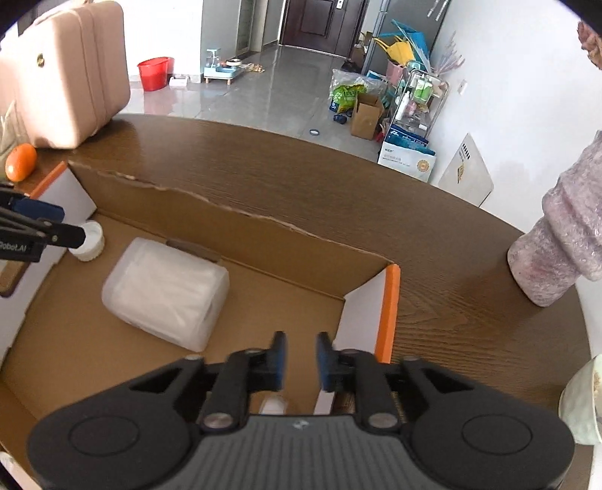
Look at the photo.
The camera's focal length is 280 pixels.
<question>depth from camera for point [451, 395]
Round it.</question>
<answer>It's roughly 6 cm from the lens.</answer>
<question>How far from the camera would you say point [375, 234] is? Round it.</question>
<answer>Depth: 29 cm.</answer>
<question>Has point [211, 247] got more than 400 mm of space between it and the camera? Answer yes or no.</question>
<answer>no</answer>
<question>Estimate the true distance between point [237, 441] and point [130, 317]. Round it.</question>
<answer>Around 17 cm, point to point.</answer>
